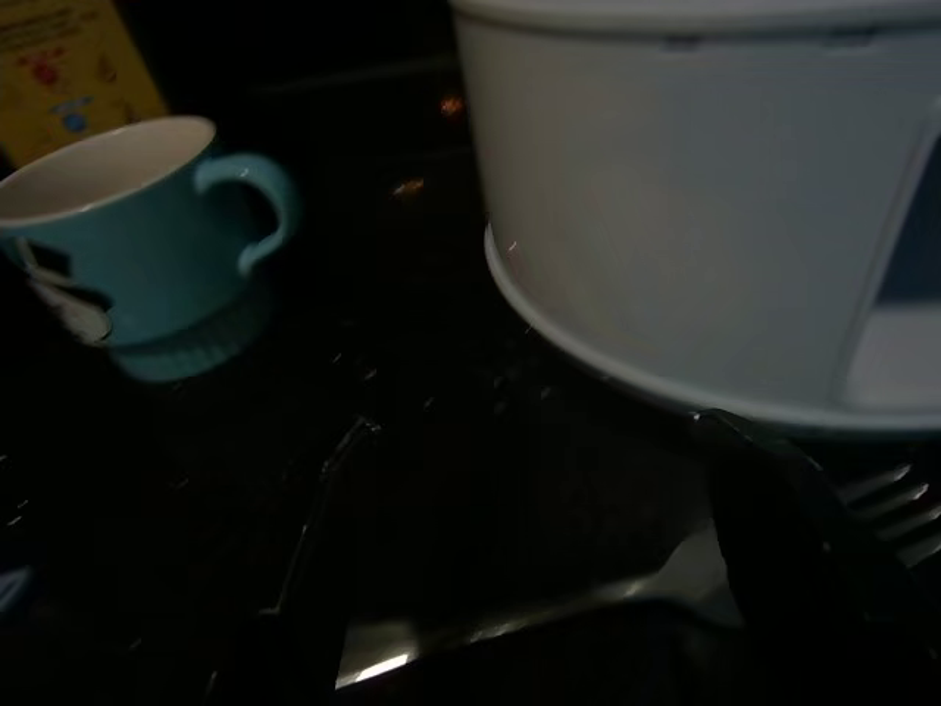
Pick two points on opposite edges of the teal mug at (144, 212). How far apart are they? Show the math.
Actual size ~ 10.0 cm
Opposite edges: (83, 142), (255, 337)
Apparent size = sqrt((255 - 83)**2 + (337 - 142)**2) = 260 px
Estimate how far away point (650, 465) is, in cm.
17.1
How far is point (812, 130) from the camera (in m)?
0.110
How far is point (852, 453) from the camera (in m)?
0.163
